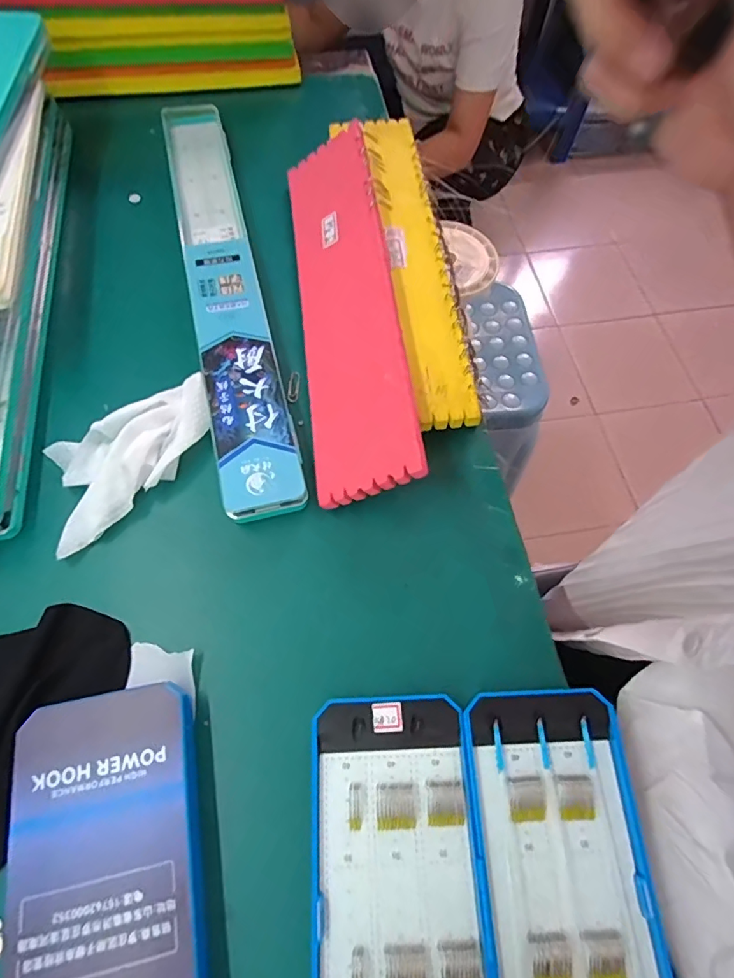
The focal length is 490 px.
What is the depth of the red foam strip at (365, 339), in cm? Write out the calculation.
Edge pixels: (316, 149), (375, 494)
Physical size ~ 27.9 cm
Size in the image = sqrt((375 - 316)**2 + (494 - 149)**2) = 350 px
Depth = focal length * physical size / size in the image = 490 * 27.9 / 350 = 39.1 cm
